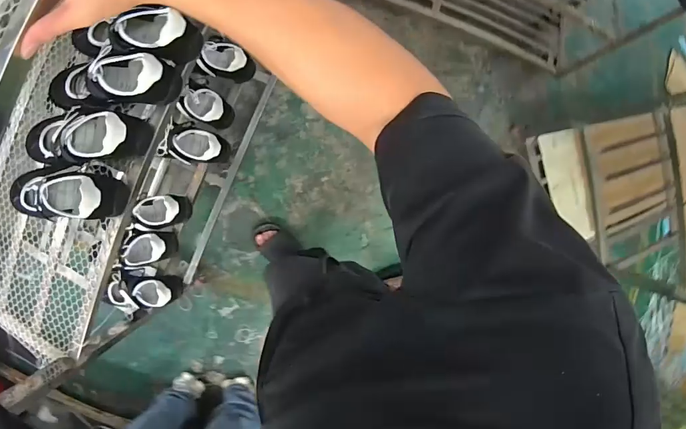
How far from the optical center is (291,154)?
143.8cm

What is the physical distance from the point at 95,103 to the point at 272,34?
0.38m

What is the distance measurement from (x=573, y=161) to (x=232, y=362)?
1.55 meters

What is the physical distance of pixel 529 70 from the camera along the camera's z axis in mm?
1449

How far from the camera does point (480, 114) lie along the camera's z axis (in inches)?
59.72

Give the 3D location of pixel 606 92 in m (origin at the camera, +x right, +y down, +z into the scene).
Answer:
(1.209, -0.524, 1.524)

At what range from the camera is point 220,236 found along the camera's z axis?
55.72 inches

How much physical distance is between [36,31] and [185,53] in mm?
336

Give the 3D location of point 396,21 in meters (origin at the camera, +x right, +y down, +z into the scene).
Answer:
(0.224, -0.732, 1.456)

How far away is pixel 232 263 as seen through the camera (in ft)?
4.75

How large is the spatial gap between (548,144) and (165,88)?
137.1 cm

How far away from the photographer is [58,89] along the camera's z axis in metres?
0.51

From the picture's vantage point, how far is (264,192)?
148.2 centimetres

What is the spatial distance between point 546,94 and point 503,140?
0.990 feet

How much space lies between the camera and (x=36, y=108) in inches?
22.26

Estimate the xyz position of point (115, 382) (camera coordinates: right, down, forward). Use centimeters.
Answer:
(-92.8, 72.3, 143.4)

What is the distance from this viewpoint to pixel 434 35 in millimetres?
1469
